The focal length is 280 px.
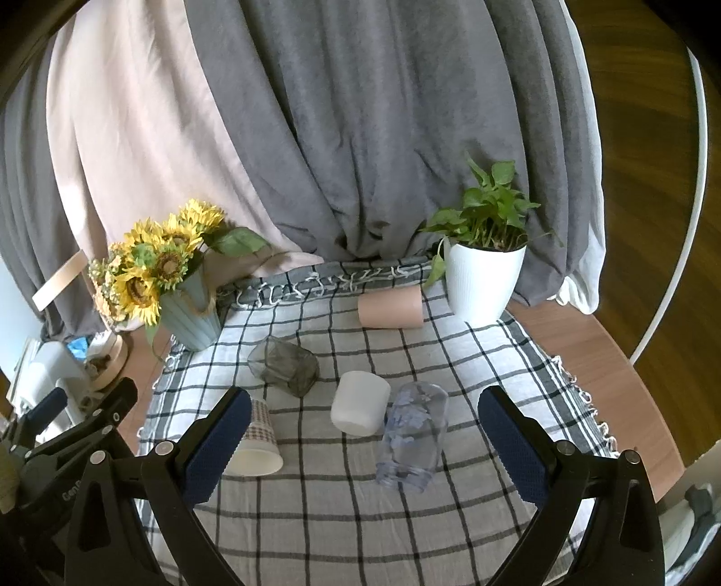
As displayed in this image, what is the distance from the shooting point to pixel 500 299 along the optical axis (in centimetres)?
42.9

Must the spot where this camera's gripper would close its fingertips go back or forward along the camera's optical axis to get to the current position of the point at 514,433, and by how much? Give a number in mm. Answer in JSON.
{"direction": "back", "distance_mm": 56}

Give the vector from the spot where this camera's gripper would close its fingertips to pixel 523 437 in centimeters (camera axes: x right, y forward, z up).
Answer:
(4.7, -6.2, -0.2)

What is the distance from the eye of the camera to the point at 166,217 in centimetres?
45.8

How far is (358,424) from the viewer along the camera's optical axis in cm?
30.2

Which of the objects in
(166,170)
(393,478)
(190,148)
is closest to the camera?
(393,478)

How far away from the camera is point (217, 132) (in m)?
0.427

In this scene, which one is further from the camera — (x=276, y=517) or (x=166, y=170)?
(x=166, y=170)

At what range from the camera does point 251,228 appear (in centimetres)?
52.5

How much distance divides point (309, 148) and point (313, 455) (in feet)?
1.575

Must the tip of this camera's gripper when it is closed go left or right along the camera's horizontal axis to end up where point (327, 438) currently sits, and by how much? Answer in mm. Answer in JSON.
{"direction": "left", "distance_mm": 49}

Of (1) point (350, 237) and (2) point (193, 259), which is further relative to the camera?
(1) point (350, 237)

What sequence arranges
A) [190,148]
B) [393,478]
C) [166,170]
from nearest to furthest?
1. [393,478]
2. [190,148]
3. [166,170]

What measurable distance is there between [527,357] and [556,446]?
15.38 inches

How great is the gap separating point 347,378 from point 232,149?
0.509m

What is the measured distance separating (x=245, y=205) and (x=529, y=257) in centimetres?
58.4

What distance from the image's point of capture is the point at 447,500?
0.826ft

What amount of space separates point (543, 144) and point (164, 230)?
647mm

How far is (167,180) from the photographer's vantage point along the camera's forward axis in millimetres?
427

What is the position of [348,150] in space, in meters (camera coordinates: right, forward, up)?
(-0.028, 0.447, 0.290)

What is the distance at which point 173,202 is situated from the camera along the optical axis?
456mm

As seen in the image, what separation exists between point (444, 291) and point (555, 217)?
26.9 centimetres

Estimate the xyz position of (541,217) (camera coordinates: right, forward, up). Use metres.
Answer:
(0.316, 0.399, 0.165)

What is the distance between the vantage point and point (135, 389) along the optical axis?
0.442 ft

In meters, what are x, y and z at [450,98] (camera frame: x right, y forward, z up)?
(0.147, 0.350, 0.357)

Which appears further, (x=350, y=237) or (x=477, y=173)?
(x=350, y=237)

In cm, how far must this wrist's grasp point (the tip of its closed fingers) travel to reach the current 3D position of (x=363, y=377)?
20.9
